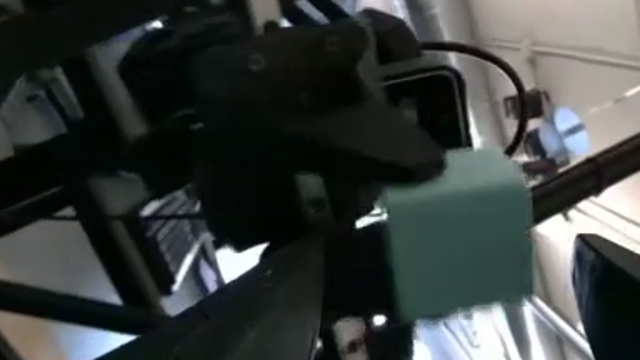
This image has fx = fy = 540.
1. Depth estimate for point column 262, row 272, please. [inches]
3.5 inches.
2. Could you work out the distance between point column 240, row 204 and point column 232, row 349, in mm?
Roughly 123 millimeters.
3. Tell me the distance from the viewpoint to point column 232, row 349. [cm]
Roughly 6.7 centimeters.
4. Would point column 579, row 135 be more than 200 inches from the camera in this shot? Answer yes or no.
No
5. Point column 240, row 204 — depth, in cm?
18.9 centimeters, roughly.
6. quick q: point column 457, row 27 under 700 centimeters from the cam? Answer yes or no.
Yes
